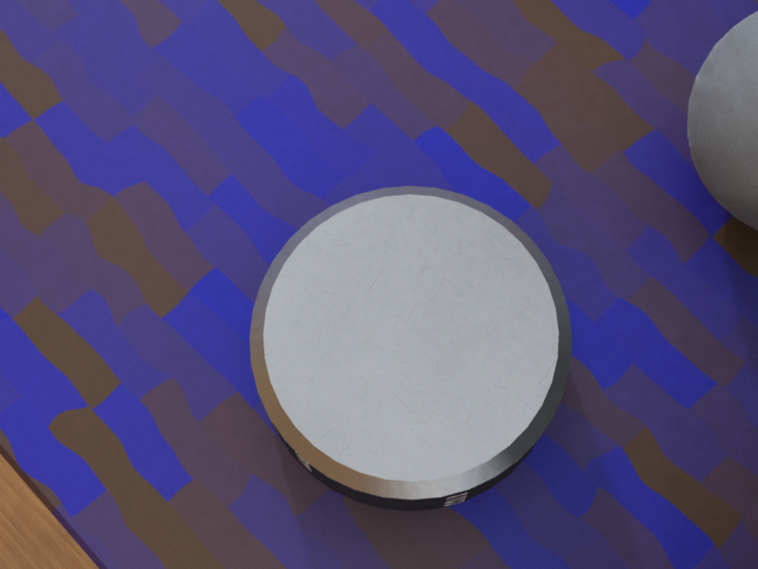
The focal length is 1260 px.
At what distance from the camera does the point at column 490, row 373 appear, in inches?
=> 12.8 inches.
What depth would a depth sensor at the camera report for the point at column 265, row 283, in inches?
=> 13.2 inches.
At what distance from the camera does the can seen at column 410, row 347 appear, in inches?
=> 12.9 inches.
